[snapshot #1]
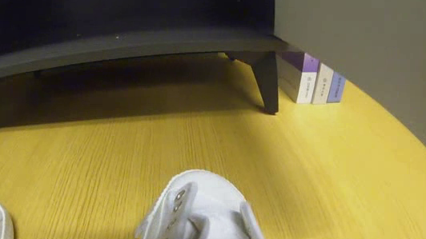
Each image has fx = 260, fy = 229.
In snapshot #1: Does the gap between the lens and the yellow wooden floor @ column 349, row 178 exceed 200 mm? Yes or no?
Yes

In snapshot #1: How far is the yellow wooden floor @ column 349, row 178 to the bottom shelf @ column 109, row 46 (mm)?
359 mm

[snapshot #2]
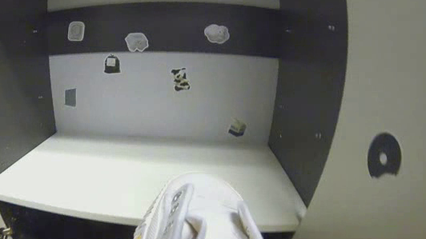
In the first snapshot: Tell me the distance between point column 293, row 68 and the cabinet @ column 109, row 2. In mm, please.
410 mm

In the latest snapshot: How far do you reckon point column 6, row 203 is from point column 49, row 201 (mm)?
124 mm

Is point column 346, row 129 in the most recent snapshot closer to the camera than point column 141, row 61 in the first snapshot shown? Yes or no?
Yes

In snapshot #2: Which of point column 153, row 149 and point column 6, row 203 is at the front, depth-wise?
Point column 6, row 203

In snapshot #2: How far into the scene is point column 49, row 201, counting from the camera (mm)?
282 mm

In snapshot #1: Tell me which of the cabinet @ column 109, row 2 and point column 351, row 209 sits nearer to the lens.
Point column 351, row 209

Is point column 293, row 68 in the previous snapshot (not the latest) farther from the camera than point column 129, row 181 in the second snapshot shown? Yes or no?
Yes

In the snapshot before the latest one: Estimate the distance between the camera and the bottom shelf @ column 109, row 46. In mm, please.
297 mm

